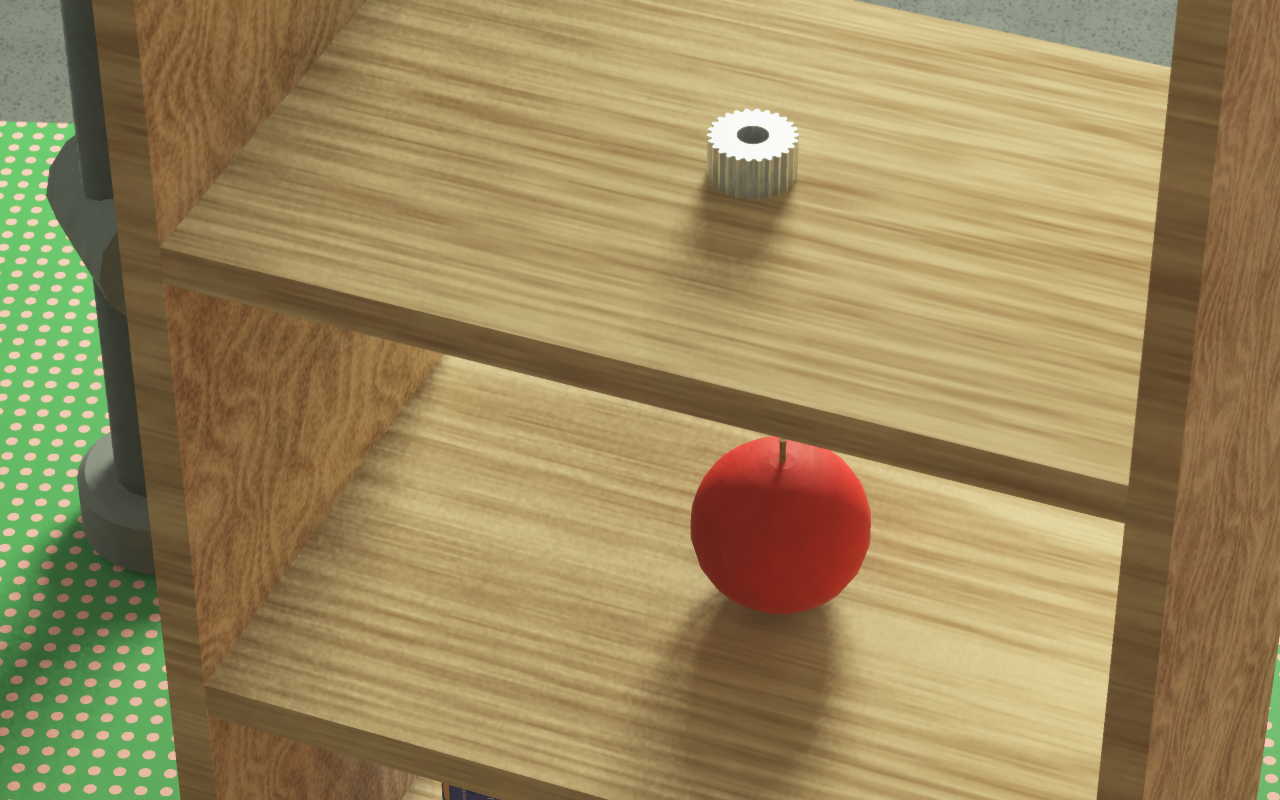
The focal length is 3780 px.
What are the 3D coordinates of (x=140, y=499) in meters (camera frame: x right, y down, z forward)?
(-0.236, 0.047, 1.791)

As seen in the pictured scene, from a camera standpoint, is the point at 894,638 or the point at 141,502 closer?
the point at 894,638

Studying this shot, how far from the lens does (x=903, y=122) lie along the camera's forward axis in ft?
4.43

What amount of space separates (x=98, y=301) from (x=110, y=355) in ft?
0.09

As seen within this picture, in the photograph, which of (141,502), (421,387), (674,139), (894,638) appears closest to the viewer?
(674,139)

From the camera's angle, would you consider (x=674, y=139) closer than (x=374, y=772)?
Yes

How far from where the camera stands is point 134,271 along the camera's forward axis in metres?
1.30

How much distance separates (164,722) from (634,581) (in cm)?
34.4

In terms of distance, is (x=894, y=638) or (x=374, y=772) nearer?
(x=894, y=638)

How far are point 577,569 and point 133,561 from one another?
0.39 m

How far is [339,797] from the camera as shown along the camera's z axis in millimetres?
1586

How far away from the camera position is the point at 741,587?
142.2 cm

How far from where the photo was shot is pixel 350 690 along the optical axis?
1.42 m

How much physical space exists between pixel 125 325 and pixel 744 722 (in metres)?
0.45

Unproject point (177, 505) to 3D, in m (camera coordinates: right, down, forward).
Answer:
(-0.167, 0.038, 1.366)

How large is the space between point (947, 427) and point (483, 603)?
0.30 metres

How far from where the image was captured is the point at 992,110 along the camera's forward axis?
135.5 centimetres

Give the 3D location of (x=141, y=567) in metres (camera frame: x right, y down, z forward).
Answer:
(-0.237, 0.079, 1.795)

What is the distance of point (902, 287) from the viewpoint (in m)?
1.27

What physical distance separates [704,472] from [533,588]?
0.10m

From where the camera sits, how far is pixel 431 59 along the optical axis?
4.533ft

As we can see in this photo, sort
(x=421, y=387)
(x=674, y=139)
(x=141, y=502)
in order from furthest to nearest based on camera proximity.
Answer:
(x=141, y=502), (x=421, y=387), (x=674, y=139)

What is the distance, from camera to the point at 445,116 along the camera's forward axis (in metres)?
1.35
